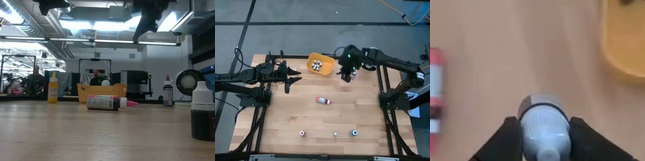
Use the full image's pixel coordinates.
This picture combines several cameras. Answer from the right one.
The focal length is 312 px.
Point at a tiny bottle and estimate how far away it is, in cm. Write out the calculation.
Position in the image: (542, 131)
Opposite edges: (523, 135), (568, 129)
Span in pixels = √((568 − 523)² + (135 − 129)²) = 45 px
Actual span ≈ 1.4 cm
Distance from the camera = focal length × actual span / span in pixels = 312 × 1.4 / 45 = 9.7 cm
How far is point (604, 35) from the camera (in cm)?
30.6
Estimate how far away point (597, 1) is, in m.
0.370
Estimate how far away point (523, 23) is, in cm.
37.7
